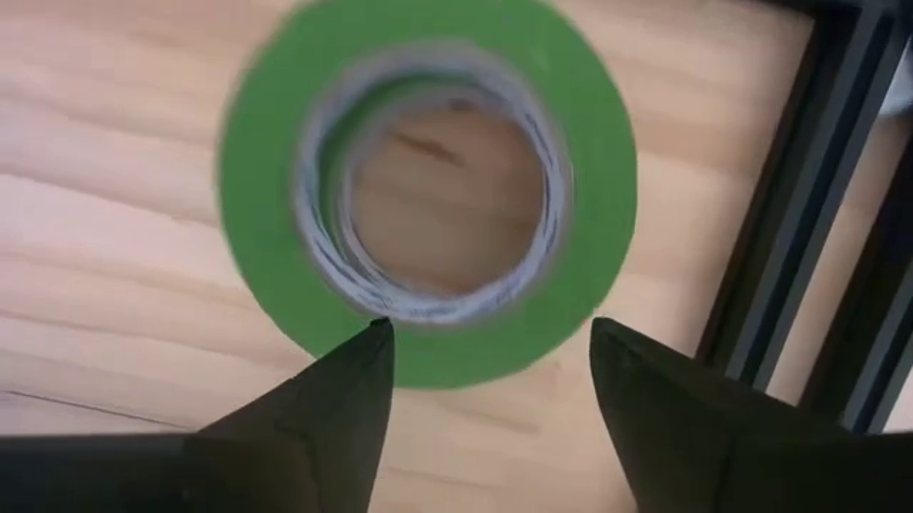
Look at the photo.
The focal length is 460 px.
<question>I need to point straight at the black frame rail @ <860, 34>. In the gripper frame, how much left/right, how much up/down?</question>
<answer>Right by 13.2 centimeters / up by 7.3 centimeters.</answer>
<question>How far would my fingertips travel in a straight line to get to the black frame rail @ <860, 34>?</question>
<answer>About 17.2 centimeters.</answer>
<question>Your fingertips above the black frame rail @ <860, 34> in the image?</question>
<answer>No.</answer>
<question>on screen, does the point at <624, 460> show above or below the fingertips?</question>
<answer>Below.</answer>
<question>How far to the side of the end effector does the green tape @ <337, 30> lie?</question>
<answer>Left by 4.2 centimeters.</answer>
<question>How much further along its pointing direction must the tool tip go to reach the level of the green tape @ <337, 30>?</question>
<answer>About 4.2 centimeters.</answer>
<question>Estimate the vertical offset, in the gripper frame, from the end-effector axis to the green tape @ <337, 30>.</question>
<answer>Up by 7.0 centimeters.</answer>
